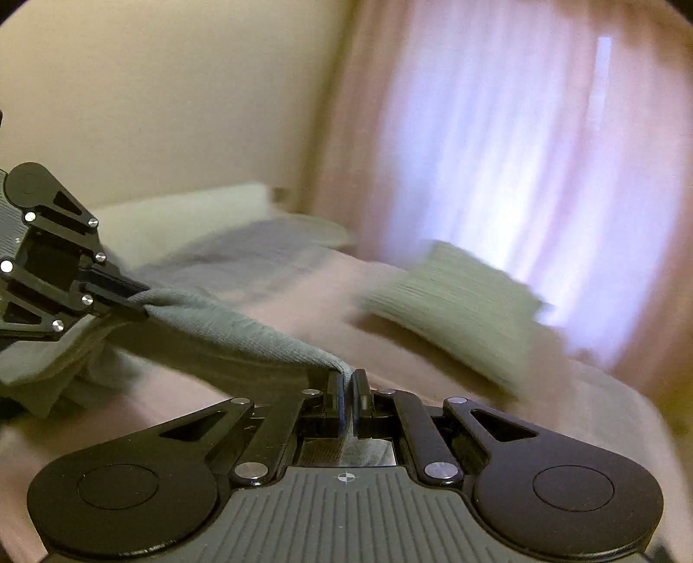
How far is the plain cream wall located at (173, 87) from me, looking through this camera in meters? Answer: 0.82 meters.
How far away from the viewer does pixel (350, 190) sit in meters? Answer: 1.68 meters.
Find the distance between the white pillow located at (182, 217) and the camera. Measure in meters. Answer: 1.00 meters.
